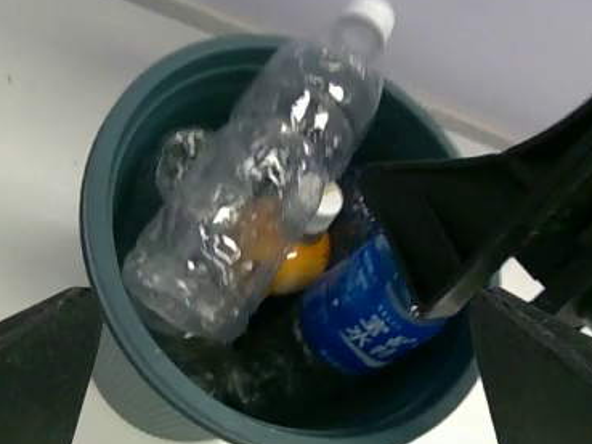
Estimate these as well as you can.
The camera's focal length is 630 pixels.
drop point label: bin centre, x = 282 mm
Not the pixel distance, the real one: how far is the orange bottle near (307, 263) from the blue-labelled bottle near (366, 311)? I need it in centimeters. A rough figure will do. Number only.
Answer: 6
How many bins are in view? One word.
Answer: One
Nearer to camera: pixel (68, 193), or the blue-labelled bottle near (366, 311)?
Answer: blue-labelled bottle near (366, 311)
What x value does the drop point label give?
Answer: 282 mm
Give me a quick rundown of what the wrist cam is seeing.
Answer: The camera looks down into a round dark green bin holding a few bottles, including a crumpled clear one, one with orange on it and one with a blue label. Black gripper parts come in from the edges, and the bin sits on a pale surface.
